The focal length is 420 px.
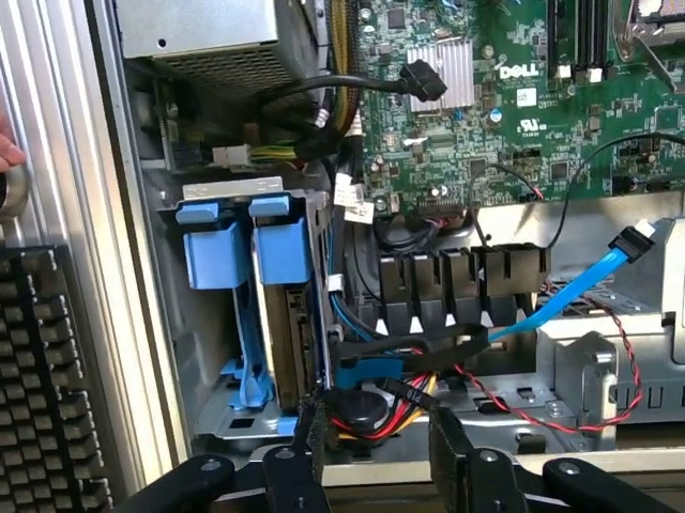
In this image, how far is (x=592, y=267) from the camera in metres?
0.201

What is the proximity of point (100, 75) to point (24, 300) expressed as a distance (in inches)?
10.26

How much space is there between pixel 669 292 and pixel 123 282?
15.60 inches

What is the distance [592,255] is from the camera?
0.330m

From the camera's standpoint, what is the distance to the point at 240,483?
3.69 inches

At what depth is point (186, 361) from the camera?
213mm

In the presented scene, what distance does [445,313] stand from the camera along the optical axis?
0.826 feet

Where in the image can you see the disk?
(291, 340)

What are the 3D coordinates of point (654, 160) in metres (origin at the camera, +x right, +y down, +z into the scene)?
(0.219, -0.070, 0.291)

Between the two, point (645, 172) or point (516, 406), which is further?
point (645, 172)

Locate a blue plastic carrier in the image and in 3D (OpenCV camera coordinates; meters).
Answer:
(284,244), at (-0.025, -0.008, 0.187)

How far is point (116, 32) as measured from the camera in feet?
0.546

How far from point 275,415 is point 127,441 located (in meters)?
0.254

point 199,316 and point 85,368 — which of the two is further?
point 85,368

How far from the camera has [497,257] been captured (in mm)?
245

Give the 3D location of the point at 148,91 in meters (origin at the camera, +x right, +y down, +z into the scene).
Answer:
(-0.086, -0.075, 0.185)

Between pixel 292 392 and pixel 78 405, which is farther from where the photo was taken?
pixel 78 405

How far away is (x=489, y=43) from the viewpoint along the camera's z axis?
0.957 feet

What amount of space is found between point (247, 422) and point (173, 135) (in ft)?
0.486

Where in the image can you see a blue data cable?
(578,286)
